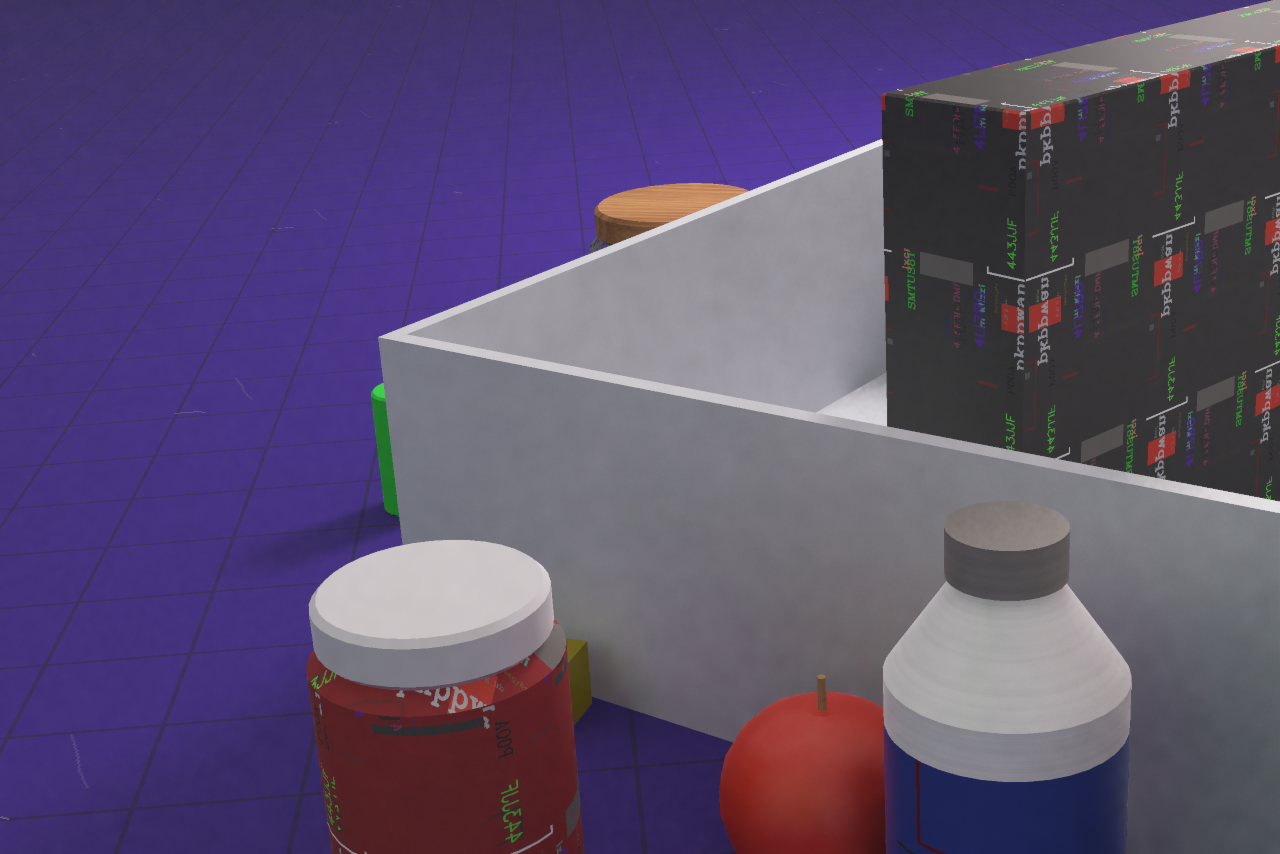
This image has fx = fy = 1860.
The 3D distance between the bottle at (1006,702) and the jar at (443,704) comes to 144 mm.
The distance separating the spot at pixel (450,699) and the spot at pixel (1237,3) is roughly 1753 mm.
The scene depth at the spot at pixel (1237,3) is 2005 mm.
